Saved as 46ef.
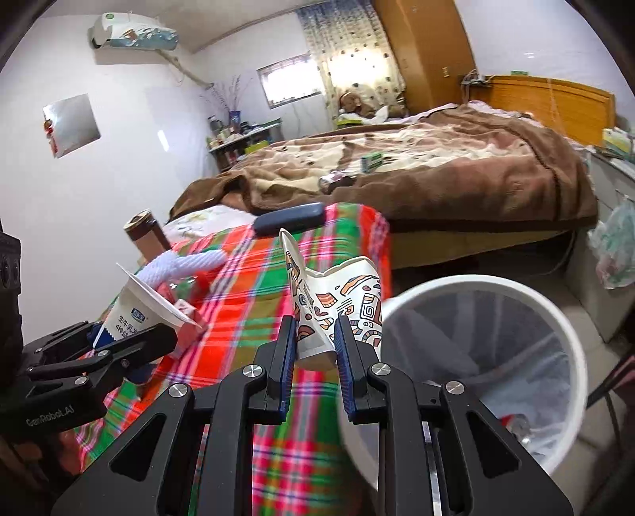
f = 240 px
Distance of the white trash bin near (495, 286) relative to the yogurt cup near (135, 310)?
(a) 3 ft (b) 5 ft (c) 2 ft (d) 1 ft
(d) 1 ft
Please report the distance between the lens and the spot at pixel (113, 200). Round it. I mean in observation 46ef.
4 ft
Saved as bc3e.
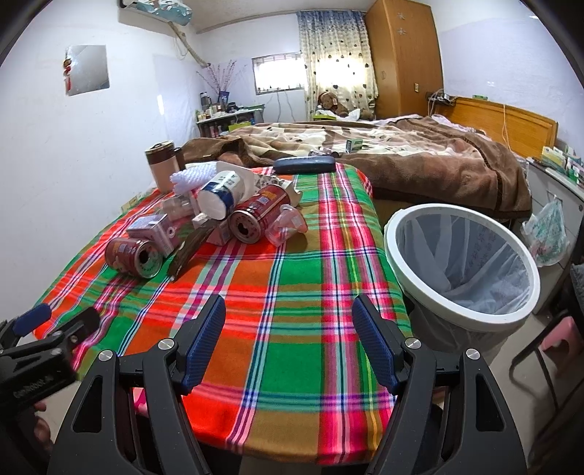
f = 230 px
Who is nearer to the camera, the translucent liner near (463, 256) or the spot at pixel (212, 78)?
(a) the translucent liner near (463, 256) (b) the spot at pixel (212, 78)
(a) the translucent liner near (463, 256)
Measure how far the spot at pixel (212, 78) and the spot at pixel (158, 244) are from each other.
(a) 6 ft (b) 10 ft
(b) 10 ft
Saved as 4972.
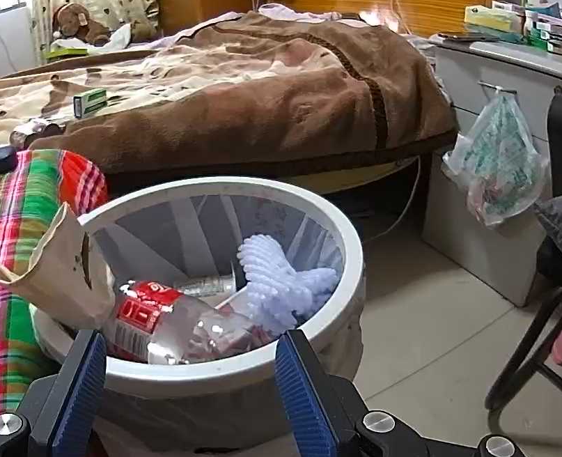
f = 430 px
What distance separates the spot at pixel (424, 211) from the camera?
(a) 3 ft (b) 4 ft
(b) 4 ft
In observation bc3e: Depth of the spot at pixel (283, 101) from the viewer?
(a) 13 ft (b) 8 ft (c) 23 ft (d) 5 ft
(b) 8 ft
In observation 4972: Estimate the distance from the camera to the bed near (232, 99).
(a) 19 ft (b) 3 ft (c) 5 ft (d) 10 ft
(b) 3 ft
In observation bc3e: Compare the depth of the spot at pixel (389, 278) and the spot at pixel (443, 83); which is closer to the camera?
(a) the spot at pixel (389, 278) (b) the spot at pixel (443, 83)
(a) the spot at pixel (389, 278)
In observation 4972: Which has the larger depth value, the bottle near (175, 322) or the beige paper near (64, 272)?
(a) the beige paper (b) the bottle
(b) the bottle
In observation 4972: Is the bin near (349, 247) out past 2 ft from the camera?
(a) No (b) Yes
(a) No
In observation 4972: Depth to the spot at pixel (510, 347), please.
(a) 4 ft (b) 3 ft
(b) 3 ft
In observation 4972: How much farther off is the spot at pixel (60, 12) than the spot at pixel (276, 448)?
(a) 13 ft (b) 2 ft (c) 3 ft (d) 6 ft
(d) 6 ft
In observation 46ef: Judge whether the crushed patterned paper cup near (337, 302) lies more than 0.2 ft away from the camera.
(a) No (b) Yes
(b) Yes
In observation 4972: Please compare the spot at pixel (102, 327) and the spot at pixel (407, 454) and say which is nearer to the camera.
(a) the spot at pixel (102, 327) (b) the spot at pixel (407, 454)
(b) the spot at pixel (407, 454)
